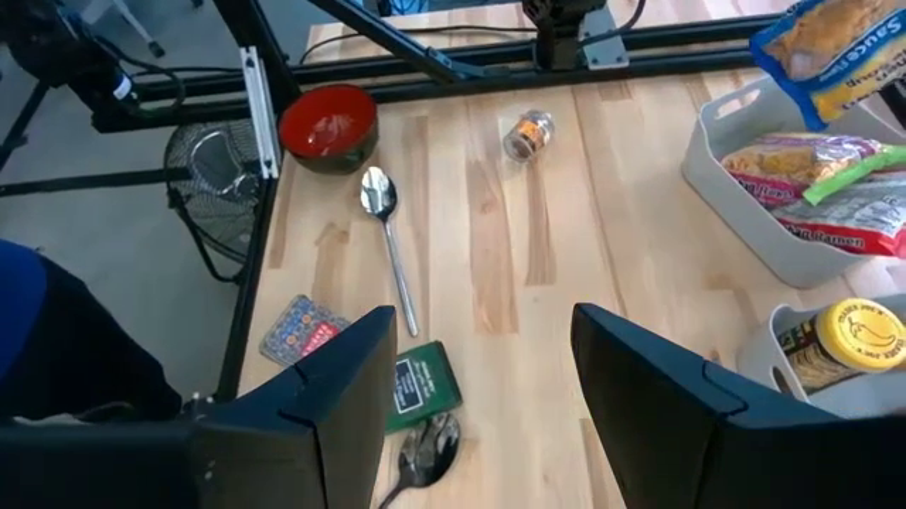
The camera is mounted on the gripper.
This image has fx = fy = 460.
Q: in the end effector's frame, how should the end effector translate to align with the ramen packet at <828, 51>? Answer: 26.7 centimetres right, then 7.5 centimetres up.
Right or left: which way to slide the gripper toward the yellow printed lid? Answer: Right.
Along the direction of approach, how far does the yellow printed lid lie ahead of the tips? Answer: 17.1 centimetres.
